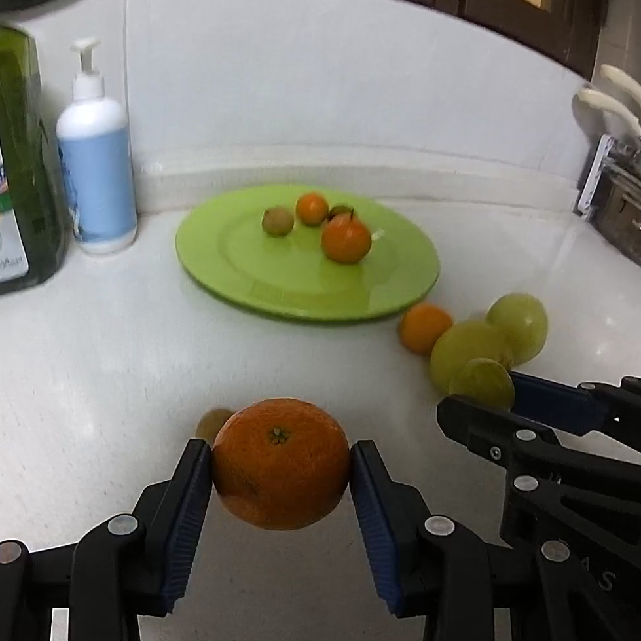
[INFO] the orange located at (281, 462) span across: 40 millimetres
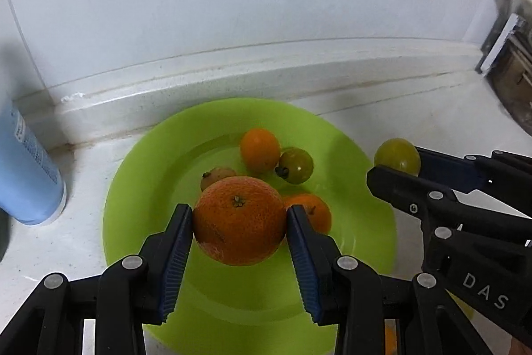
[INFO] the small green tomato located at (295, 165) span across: 29 millimetres
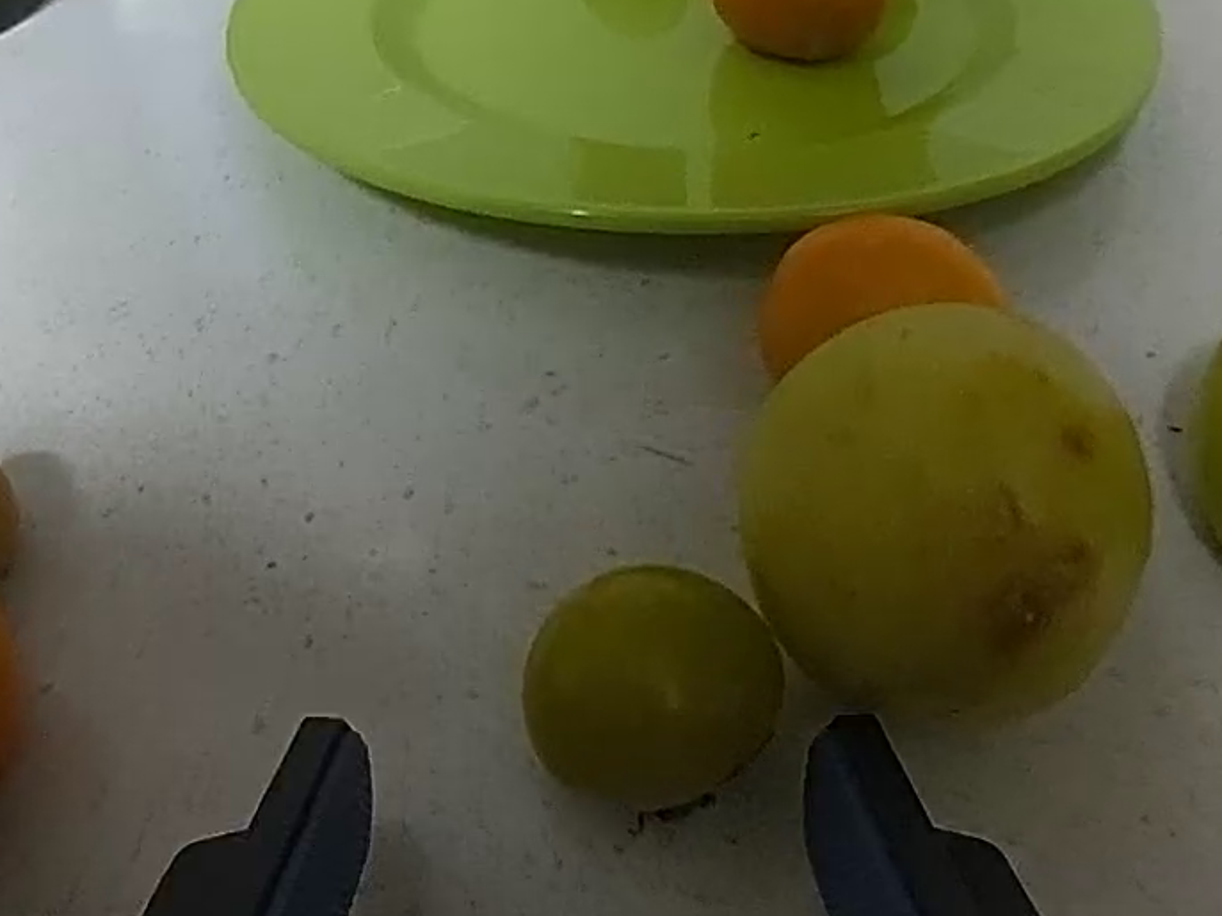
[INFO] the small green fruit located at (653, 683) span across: 29 millimetres
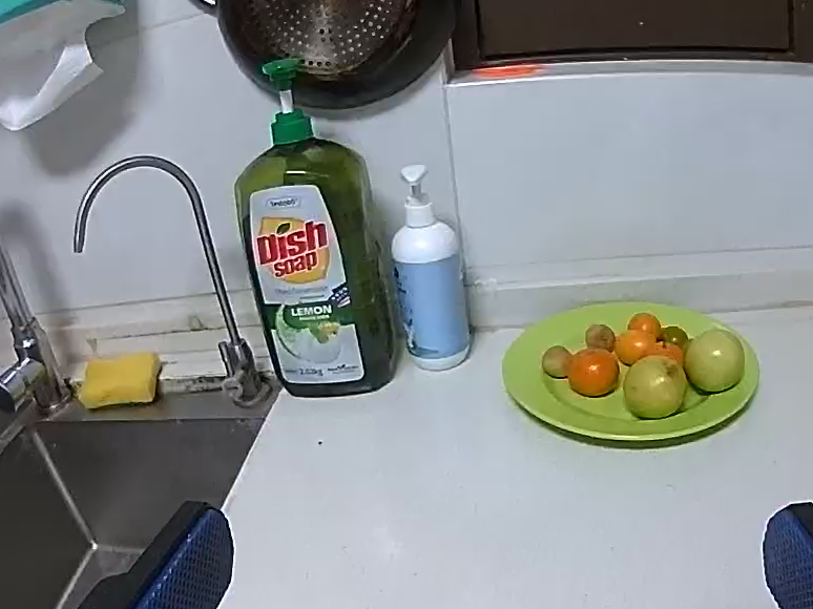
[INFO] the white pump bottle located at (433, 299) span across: 61 millimetres
